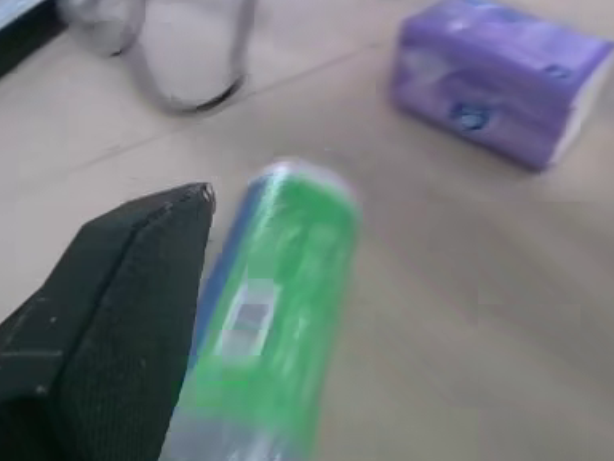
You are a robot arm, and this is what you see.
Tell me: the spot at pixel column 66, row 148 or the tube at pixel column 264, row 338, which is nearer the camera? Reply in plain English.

Out of the spot at pixel column 66, row 148 and the tube at pixel column 264, row 338, closest to the camera is the tube at pixel column 264, row 338.

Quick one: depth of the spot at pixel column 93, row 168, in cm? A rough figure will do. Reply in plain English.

Seen from the camera, the spot at pixel column 93, row 168 lies at a depth of 33 centimeters.

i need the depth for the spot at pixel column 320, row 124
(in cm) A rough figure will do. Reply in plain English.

The range from the camera to the spot at pixel column 320, row 124 is 37 centimeters.

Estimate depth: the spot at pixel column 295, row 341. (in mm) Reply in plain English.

The estimated depth of the spot at pixel column 295, row 341 from the camera is 218 millimeters.

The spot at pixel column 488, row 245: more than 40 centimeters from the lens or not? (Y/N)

N

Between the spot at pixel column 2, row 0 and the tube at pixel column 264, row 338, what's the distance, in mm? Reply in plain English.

The 3D distance between the spot at pixel column 2, row 0 and the tube at pixel column 264, row 338 comes to 321 millimeters.

